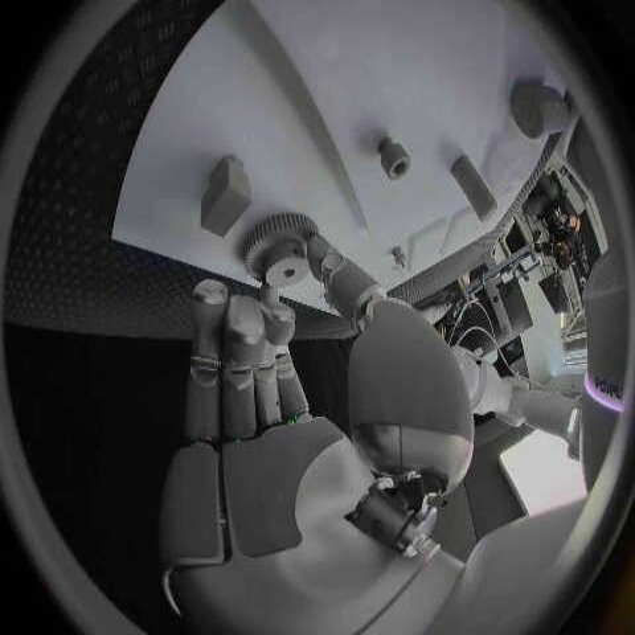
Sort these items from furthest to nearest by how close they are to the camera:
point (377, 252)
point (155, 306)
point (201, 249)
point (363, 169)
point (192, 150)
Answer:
point (377, 252) → point (155, 306) → point (201, 249) → point (363, 169) → point (192, 150)

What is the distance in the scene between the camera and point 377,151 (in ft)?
0.238

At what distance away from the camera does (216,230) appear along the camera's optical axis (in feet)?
0.215

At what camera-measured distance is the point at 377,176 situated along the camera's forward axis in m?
0.088

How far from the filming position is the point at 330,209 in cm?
11.8

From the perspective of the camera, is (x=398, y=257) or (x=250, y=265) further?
(x=398, y=257)

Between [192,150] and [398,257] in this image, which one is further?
[398,257]

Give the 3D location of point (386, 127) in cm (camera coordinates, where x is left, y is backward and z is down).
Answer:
(-3.5, -6.2, -7.1)

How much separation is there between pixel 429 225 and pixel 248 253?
19.5 cm

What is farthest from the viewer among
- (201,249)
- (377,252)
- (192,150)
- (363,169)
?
(377,252)

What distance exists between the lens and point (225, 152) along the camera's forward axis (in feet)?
0.207

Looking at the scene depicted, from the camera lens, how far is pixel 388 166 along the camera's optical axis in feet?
0.218

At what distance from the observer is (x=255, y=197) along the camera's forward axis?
9.1cm

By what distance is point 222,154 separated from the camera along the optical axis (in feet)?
0.207

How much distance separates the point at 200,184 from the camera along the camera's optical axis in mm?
70

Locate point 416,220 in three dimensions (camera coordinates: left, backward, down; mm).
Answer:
(-104, -154, -79)

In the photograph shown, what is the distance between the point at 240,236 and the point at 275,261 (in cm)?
2.9

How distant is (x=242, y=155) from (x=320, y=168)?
0.141 feet

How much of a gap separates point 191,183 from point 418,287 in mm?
533

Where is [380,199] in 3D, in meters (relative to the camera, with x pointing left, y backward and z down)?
(-0.045, -0.106, -0.064)

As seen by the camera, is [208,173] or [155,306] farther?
[155,306]

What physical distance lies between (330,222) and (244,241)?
6.5 centimetres

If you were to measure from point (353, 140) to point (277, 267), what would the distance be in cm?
7.6
